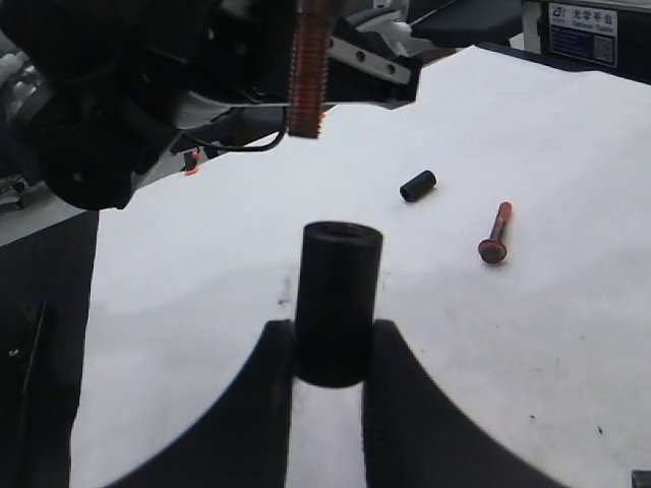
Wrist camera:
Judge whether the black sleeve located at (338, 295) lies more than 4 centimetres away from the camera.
Yes.

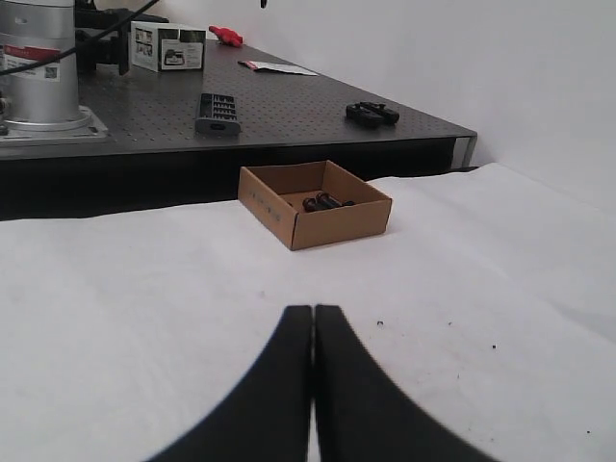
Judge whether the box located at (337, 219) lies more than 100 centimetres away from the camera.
No.

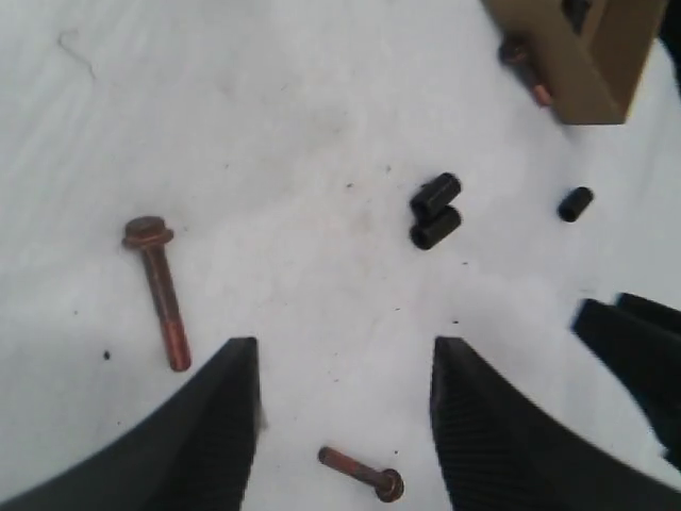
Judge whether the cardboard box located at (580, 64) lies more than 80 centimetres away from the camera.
No.

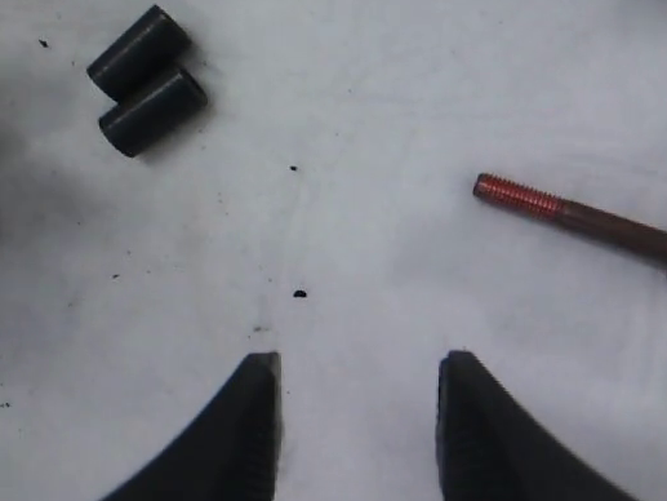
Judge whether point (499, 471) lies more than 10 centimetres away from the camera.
No.

